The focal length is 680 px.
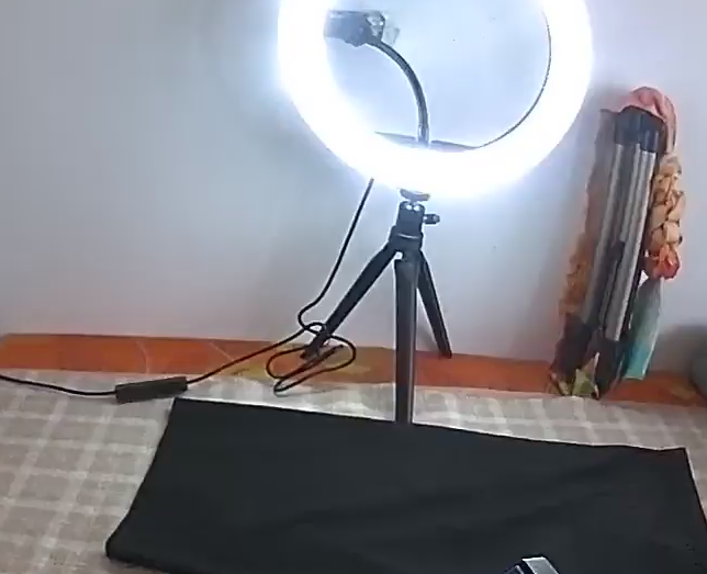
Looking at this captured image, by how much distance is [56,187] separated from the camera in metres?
0.660

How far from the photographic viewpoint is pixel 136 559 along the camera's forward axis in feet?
1.349

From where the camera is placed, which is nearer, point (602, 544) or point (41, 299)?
point (602, 544)

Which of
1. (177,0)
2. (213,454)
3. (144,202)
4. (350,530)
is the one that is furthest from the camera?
(144,202)

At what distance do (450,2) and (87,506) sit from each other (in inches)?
21.75

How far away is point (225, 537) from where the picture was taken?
0.439m

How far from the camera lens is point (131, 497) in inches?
18.81

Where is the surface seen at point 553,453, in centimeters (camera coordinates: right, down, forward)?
(18.5, 14.3, 57.8)

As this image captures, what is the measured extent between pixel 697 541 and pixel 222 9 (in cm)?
63.0

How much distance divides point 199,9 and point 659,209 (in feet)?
1.600

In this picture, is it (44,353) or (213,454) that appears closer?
(213,454)

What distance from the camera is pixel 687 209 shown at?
0.710 metres

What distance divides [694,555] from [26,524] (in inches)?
20.59

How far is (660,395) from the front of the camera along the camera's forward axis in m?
0.729

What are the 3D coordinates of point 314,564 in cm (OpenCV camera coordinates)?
(-2.2, 18.5, 42.5)

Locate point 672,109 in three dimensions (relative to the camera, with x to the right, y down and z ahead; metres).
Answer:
(0.342, -0.192, 0.643)

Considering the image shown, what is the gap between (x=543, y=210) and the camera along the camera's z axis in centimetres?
70.1

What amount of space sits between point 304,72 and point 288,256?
0.222 metres

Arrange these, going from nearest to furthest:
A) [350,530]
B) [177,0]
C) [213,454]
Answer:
[350,530] < [213,454] < [177,0]

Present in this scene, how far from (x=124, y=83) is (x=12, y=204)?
0.186 meters

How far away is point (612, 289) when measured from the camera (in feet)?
2.212

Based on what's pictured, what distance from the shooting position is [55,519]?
1.453 ft

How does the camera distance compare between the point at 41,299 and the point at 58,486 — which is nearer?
the point at 58,486
